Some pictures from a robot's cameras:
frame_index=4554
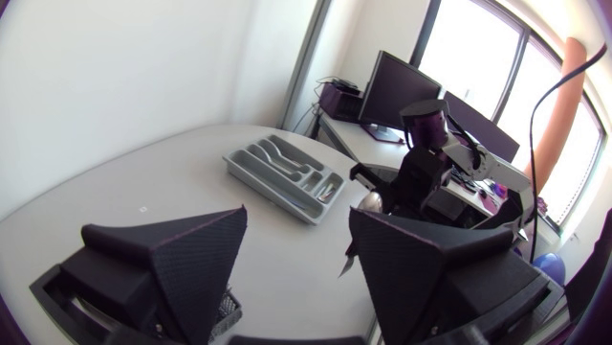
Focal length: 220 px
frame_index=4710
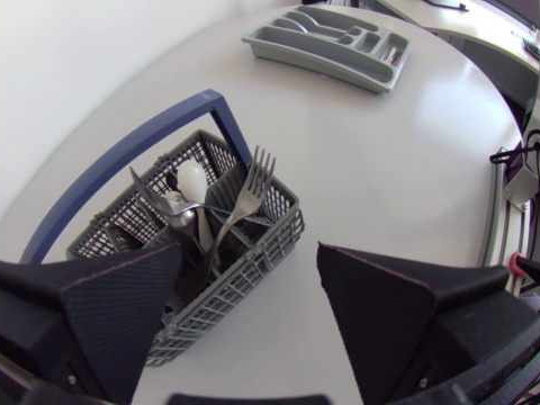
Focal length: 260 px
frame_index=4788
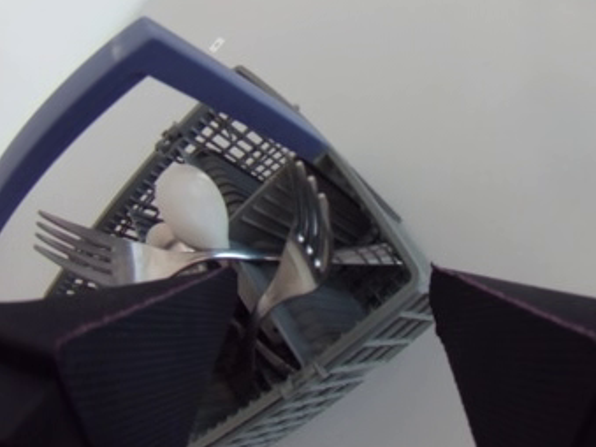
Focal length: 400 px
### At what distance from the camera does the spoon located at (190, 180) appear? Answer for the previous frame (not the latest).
The camera is 21.4 cm from the spoon located at (190, 180).

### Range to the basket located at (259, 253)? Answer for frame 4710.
Its depth is about 22.2 cm.

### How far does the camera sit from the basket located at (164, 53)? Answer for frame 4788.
The camera is 9.3 cm from the basket located at (164, 53).

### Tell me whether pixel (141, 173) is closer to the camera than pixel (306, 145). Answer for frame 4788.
No.

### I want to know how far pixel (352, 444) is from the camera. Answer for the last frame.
It's about 23.4 cm away.

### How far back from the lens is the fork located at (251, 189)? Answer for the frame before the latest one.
Roughly 23.0 cm from the viewpoint.

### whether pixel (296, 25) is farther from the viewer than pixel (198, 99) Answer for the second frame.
Yes.

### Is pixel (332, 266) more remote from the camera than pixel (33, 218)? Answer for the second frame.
No.

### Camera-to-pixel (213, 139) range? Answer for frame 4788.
Close to 21.4 cm.

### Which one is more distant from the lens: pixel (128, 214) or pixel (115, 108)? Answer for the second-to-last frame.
Pixel (115, 108) lies farther out.

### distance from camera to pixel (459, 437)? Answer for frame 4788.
The camera is 20.3 cm from pixel (459, 437).

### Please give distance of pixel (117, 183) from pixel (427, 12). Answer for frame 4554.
It comes to 258.9 cm.

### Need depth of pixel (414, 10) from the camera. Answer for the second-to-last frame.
I'd say 70.1 cm.

